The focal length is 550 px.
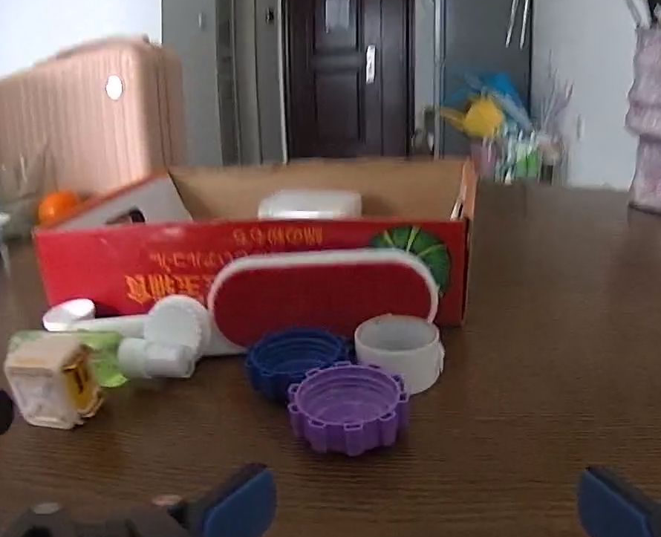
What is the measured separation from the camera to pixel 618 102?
140.8 centimetres

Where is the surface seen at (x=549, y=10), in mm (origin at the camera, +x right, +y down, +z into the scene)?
(988, -1284, 2316)

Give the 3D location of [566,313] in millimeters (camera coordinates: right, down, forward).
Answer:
(158, 28, 347)

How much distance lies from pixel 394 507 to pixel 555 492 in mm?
66

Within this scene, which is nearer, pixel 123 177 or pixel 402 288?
pixel 402 288

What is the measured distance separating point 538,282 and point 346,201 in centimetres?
19.3

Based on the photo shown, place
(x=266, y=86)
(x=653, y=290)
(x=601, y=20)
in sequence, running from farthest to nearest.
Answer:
(x=266, y=86) → (x=601, y=20) → (x=653, y=290)

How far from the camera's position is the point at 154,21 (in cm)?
268.8

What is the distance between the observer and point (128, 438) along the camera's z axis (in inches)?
10.00

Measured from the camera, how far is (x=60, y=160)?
2.379 feet

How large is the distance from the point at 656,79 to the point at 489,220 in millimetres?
281

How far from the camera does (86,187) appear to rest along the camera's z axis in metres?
0.74

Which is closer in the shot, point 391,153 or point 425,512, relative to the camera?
point 425,512

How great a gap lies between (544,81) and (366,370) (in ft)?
8.69

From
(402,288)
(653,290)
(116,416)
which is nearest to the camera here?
(116,416)

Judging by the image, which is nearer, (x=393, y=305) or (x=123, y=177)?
(x=393, y=305)

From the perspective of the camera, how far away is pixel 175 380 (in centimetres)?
30.5

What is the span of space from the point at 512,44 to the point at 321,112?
7.592 ft

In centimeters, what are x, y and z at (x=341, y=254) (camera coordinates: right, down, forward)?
(0.6, -0.8, 31.8)

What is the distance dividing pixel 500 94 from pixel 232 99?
7.106ft

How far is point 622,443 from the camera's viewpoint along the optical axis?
215 millimetres

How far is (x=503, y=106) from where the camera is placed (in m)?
2.49

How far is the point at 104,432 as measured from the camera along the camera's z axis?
0.26m
